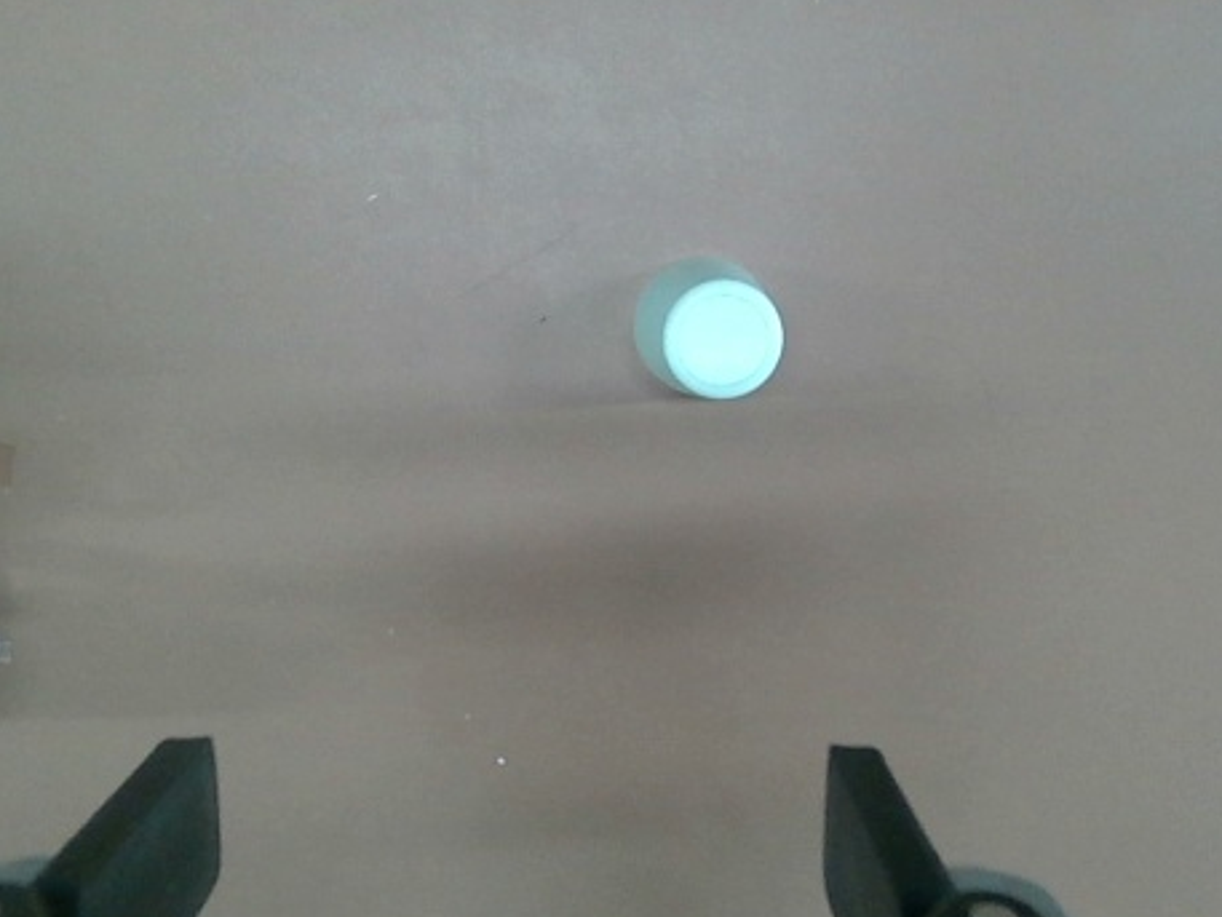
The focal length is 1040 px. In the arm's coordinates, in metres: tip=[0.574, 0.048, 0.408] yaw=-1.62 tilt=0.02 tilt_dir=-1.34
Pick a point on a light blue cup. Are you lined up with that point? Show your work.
Light blue cup: pixel (709, 330)
Spot straight below the gripper: (562, 420)
Gap right in the picture ≈ 0.069 m
Gap up in the picture ≈ 0.053 m
Picture right, in the arm's axes = (cos(yaw), sin(yaw)) = (cos(-1.62), sin(-1.62)) = (-0.049, -0.999)
Picture up, in the arm's axes = (-sin(yaw), cos(yaw)) = (0.999, -0.049)
Move = gap right × picture right + gap up × picture up = 0.069 × (-0.049, -0.999) + 0.053 × (0.999, -0.049) = (0.050, -0.072) m
New position = tip + move = (0.574, 0.048) + (0.050, -0.072) = (0.624, -0.024) m
Distance to move = √(0.050² + (-0.072)²) = 0.088 m
Lined up (within 0.02 m)? 0.088 ≥ 0.02, so no
